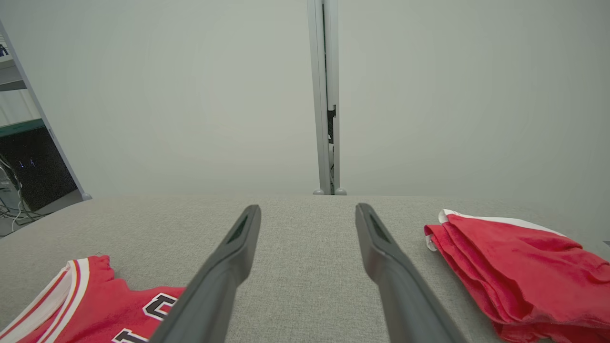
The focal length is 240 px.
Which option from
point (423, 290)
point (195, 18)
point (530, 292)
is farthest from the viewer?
point (195, 18)

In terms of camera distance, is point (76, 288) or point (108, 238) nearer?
point (76, 288)

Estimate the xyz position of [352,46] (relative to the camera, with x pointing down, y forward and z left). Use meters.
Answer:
(-0.364, 0.585, -0.122)

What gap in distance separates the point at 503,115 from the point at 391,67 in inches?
12.22

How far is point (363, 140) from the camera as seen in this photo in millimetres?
683

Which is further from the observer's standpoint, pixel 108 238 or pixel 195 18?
pixel 195 18

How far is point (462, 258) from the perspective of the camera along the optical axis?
22.7 cm

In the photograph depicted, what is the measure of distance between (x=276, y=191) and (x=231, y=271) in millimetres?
719

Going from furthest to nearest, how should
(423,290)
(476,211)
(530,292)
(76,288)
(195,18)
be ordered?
(195,18), (476,211), (76,288), (530,292), (423,290)

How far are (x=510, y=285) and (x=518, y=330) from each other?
35mm

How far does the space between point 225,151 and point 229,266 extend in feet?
2.414

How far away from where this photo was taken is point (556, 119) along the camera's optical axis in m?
0.554

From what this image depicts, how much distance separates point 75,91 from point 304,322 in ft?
3.379

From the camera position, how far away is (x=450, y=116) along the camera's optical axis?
1.992 ft

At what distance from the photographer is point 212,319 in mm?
61

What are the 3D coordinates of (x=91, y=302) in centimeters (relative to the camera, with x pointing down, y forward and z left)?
(10.4, 21.0, 19.8)

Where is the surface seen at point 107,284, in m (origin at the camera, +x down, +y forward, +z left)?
(0.093, 0.226, 0.194)

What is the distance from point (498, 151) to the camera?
61.8cm

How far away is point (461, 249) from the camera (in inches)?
9.12

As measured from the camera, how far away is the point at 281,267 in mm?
277

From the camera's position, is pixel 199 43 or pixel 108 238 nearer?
pixel 108 238

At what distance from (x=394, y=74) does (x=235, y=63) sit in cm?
42.5

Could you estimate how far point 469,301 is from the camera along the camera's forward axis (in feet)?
0.724
